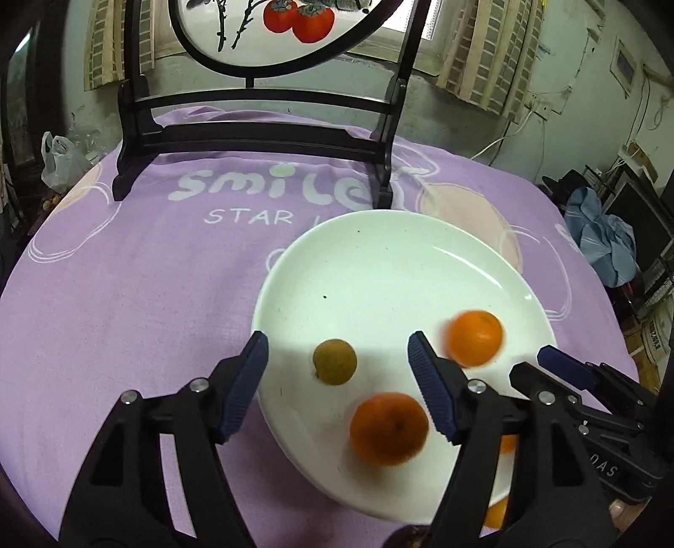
So how far away from us is point (190, 257) in this picture?
A. 0.33 meters B. 0.20 meters C. 0.07 meters D. 0.12 meters
Answer: B. 0.20 meters
Can you tell how far the desk at (126, 294) is from the camera?
A. 0.09 meters B. 0.16 meters C. 0.56 meters D. 0.30 meters
Answer: B. 0.16 meters
quick q: point (208, 109) under 0.7 meters from the cam?
A. No B. Yes
Answer: B. Yes
what is distance of the small yellow-green fruit at (334, 362) to the camera
A. 0.14 meters B. 0.21 meters
Answer: A. 0.14 meters
Check whether the white plate at (378, 261) lies at a greater depth than the orange at (389, 427).
A. Yes B. No
Answer: A. Yes
